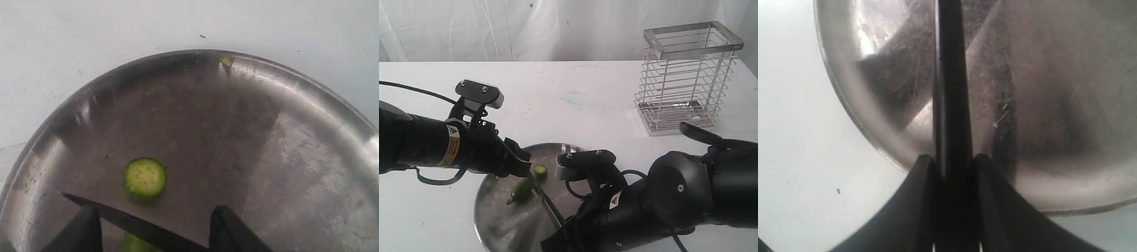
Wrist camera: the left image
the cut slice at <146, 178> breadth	25 millimetres
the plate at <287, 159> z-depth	241 millimetres
